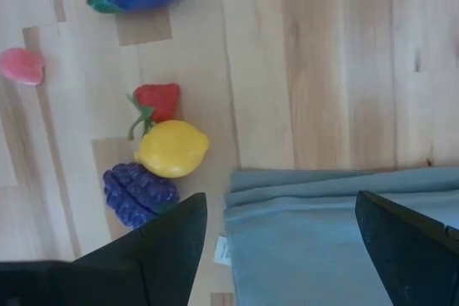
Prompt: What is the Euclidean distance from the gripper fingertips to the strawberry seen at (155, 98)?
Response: Looks like 139 mm.

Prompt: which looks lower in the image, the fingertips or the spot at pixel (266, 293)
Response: The spot at pixel (266, 293) is lower in the image.

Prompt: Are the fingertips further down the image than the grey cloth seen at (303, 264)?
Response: No.

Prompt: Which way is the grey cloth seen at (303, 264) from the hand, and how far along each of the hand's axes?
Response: Shift 27 mm right, 107 mm down and 82 mm forward.

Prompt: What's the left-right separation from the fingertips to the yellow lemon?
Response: My estimate is 69 mm left.

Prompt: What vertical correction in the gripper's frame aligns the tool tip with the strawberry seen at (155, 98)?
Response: The up/down move of the end effector in its own frame that lines it up with the strawberry seen at (155, 98) is 23 mm up.

